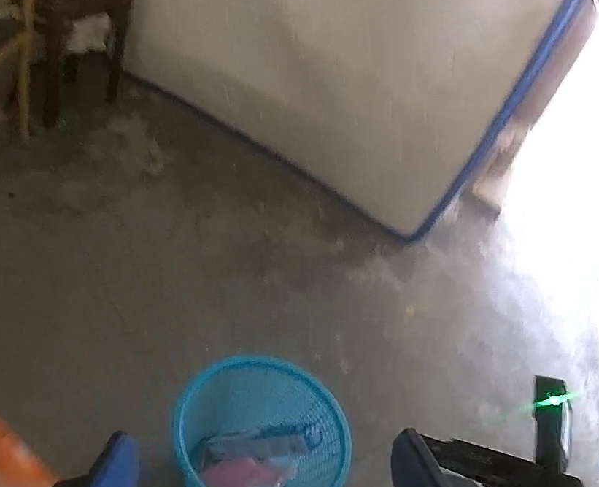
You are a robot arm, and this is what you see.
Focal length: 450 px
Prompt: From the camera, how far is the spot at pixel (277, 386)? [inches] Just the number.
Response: 26

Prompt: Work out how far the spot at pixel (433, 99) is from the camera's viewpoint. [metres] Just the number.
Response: 1.18

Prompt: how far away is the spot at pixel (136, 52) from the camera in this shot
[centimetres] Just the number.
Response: 155

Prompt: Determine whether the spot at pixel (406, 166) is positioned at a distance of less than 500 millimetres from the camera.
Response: No.

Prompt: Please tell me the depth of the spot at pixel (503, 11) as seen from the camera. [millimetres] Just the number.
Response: 989

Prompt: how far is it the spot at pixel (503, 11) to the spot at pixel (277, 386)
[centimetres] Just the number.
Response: 108

